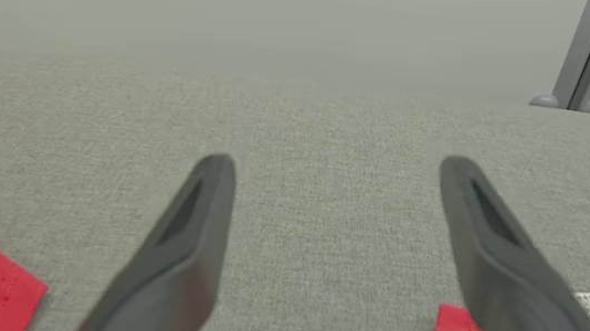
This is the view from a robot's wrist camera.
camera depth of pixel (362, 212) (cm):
28
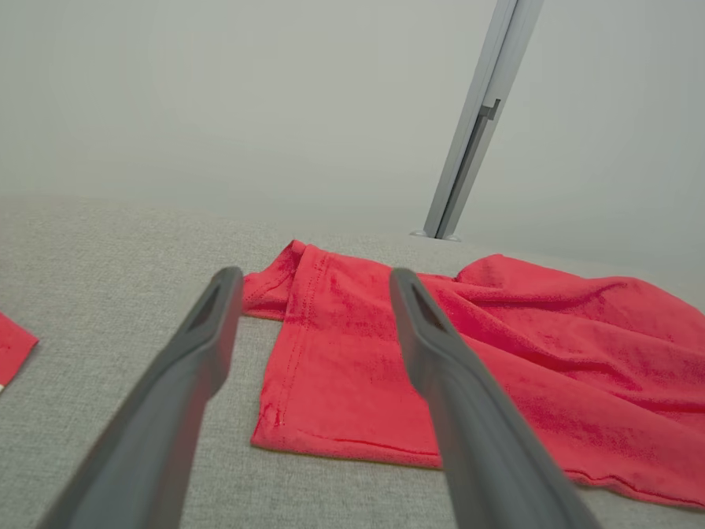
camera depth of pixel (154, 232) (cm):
35
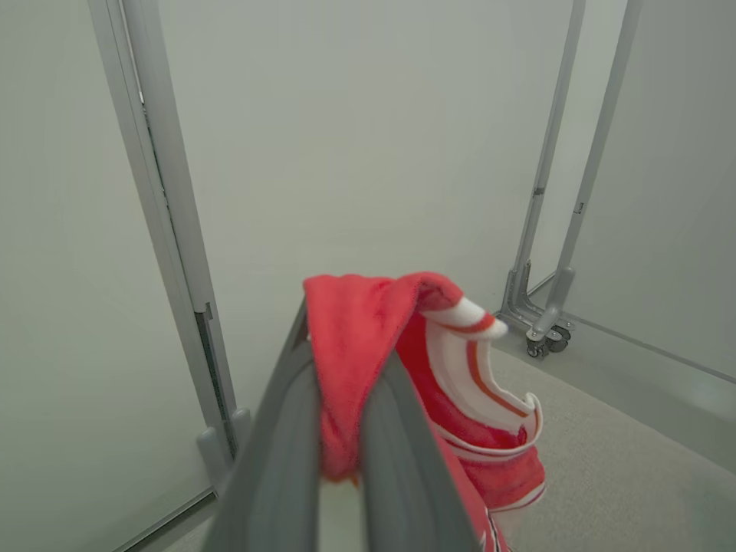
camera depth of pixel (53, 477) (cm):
51
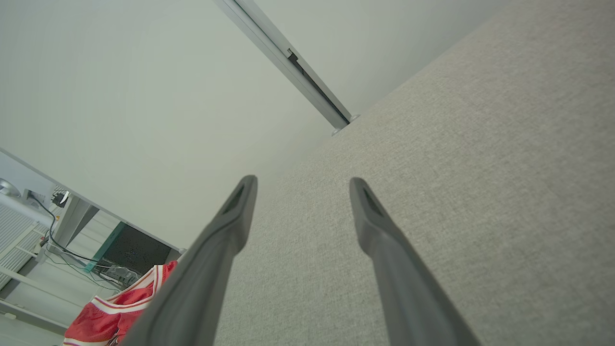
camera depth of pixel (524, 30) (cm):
24
